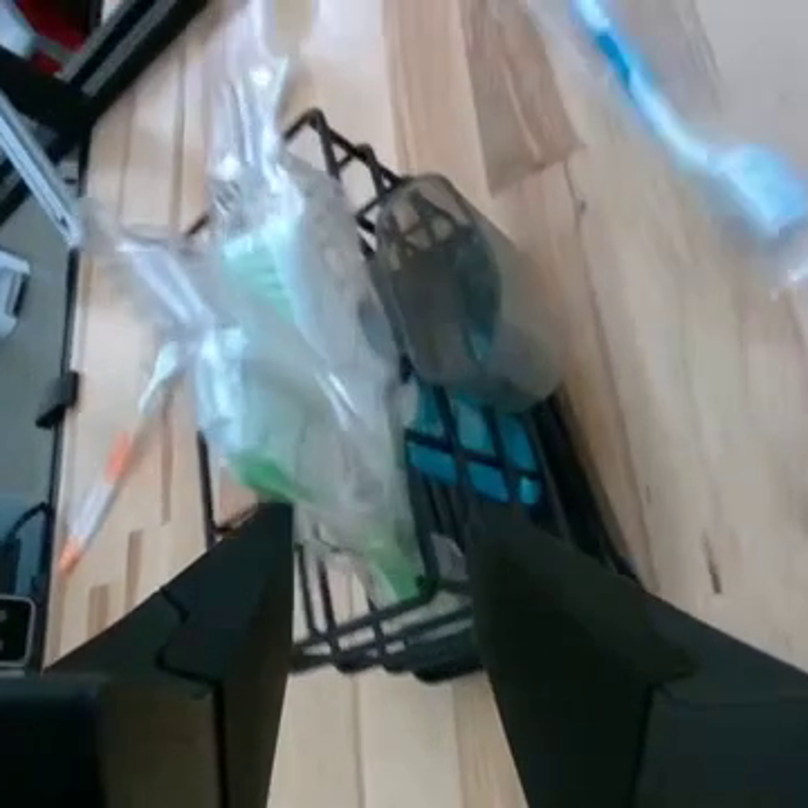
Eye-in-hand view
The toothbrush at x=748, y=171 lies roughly 0.191 metres from the fingertips.
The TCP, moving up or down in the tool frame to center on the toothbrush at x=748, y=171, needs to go 0.045 metres up.
